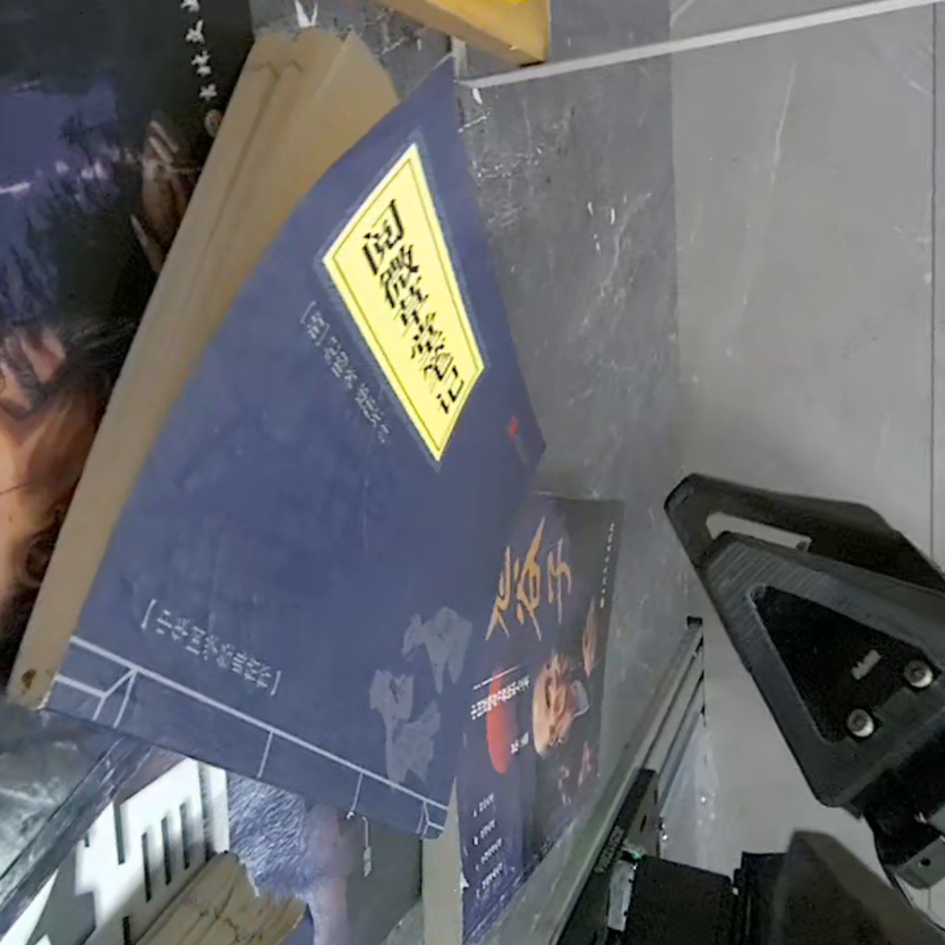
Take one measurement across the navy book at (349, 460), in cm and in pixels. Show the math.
Actual size: about 13.9 cm
Edge pixels: (240, 773), (461, 145)
Size in the image = sqrt((461 - 240)^2 + (773 - 145)^2) = 666 px
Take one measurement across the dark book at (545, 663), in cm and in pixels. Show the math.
Actual size: about 18.5 cm
Edge pixels: (484, 935), (583, 500)
Size in the image = sqrt((583 - 484)^2 + (935 - 500)^2) = 446 px
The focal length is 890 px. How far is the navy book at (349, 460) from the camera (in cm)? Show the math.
Depth = focal length * actual size / size in the image = 890 * 13.9 / 666 = 18.6 cm
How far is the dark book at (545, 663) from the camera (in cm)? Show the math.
Depth = focal length * actual size / size in the image = 890 * 18.5 / 446 = 36.9 cm
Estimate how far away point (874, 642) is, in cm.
25.9
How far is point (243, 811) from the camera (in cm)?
21.0
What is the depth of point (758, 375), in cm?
75.5
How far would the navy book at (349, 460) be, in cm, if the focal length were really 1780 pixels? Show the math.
Depth = focal length * actual size / size in the image = 1780 * 13.9 / 666 = 37.2 cm
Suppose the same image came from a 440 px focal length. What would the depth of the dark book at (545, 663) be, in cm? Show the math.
Depth = focal length * actual size / size in the image = 440 * 18.5 / 446 = 18.3 cm
